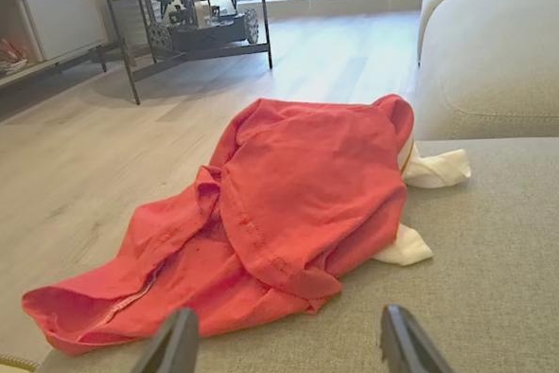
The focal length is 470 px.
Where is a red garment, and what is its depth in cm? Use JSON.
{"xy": [237, 250], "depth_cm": 27.6}
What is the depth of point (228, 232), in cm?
28.6
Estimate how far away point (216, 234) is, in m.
0.302
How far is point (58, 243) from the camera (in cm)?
109.7
